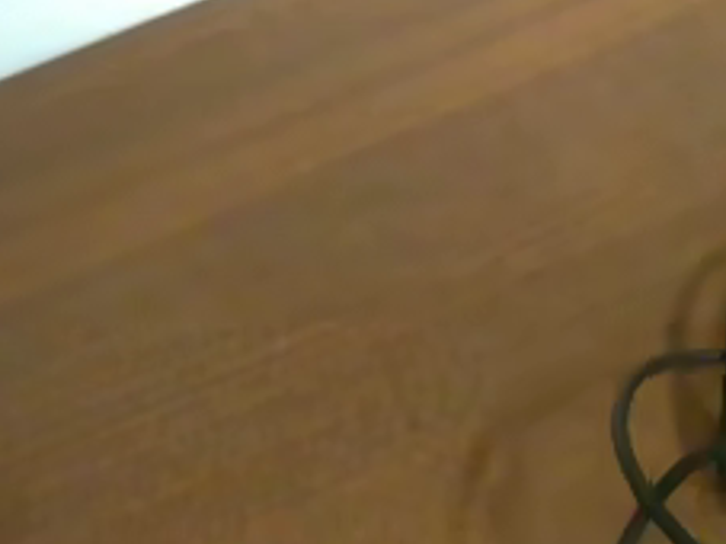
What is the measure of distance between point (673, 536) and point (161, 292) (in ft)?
0.812

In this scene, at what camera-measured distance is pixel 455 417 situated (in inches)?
16.17

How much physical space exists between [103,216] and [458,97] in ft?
0.588

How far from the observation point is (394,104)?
1.691 ft

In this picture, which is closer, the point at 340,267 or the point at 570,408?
the point at 570,408

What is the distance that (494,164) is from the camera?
48.0 centimetres

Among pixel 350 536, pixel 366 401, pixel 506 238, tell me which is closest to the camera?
pixel 350 536

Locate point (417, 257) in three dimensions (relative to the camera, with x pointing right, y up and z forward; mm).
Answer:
(25, 6, 460)

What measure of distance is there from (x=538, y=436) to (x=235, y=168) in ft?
0.681

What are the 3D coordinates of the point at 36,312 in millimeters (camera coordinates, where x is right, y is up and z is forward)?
(-145, -18, 490)

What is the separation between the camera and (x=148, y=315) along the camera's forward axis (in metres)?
0.474

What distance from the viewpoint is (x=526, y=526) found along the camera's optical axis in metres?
0.378

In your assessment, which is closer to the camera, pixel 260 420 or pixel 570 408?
pixel 570 408

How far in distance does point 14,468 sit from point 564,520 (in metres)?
0.227

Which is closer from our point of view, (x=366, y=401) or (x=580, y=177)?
(x=366, y=401)

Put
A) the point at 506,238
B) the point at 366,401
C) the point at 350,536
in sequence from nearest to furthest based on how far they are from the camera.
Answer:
1. the point at 350,536
2. the point at 366,401
3. the point at 506,238

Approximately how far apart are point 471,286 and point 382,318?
41 millimetres

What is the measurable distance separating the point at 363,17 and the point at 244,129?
0.091 metres

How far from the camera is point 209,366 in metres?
0.451

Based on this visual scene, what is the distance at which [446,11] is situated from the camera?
0.546 meters

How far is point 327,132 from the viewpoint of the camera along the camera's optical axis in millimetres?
514

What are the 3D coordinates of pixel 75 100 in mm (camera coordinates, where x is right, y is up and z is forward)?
(-147, 89, 566)

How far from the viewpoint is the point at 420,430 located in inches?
16.18
